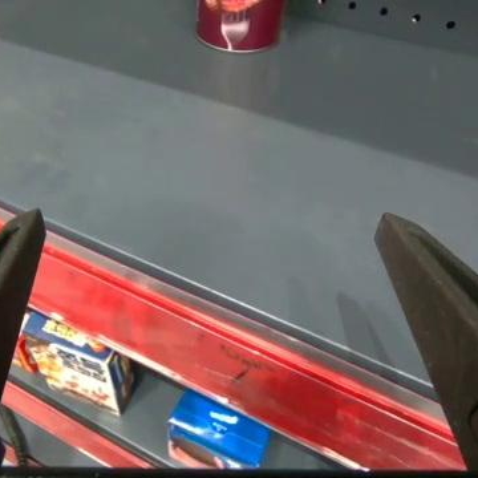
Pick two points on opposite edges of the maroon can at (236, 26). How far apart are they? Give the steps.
True size ~ 6.0 cm
Edges: (195, 26), (279, 26)
Apparent size = 279 - 195 = 84 px
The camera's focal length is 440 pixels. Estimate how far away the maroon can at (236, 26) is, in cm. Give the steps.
Depth = focal length * true size / apparent size = 440 * 6.0 / 84 = 31.4 cm
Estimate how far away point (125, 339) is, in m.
0.20
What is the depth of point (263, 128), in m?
0.25
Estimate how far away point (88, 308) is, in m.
0.20
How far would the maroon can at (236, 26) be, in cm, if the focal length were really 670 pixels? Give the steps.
Depth = focal length * true size / apparent size = 670 * 6.0 / 84 = 47.9 cm
